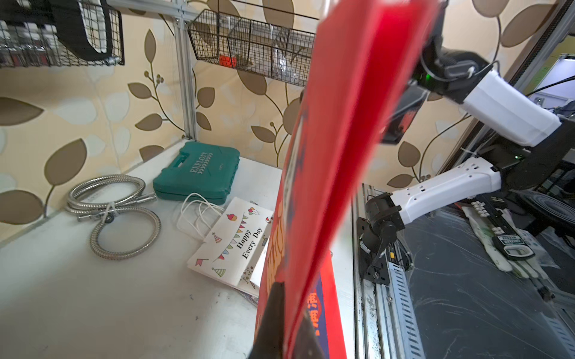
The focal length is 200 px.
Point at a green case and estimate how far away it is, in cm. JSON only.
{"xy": [202, 170], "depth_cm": 59.6}
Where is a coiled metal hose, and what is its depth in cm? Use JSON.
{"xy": [84, 210], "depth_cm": 46.0}
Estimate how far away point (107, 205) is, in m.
0.46
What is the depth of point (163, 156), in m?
0.71
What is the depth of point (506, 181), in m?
0.38
